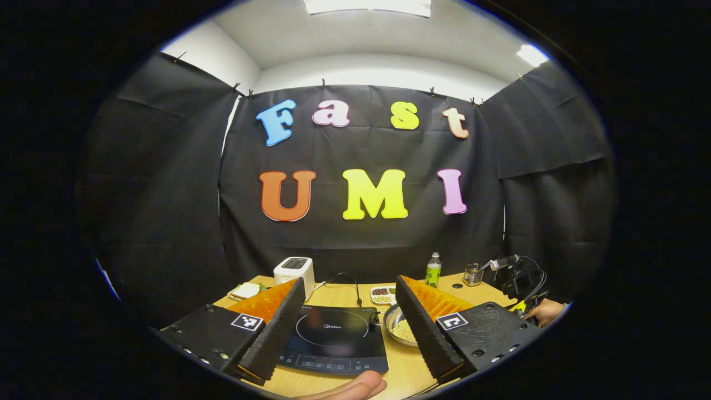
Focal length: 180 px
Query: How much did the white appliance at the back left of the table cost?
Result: I can't tell its price from the photo.
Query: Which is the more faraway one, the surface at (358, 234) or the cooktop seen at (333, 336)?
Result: surface at (358, 234)
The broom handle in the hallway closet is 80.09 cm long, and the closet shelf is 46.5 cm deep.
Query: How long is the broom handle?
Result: 80.09 cm
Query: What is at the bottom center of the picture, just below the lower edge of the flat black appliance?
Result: A person's fingers
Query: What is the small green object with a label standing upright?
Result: A bottle
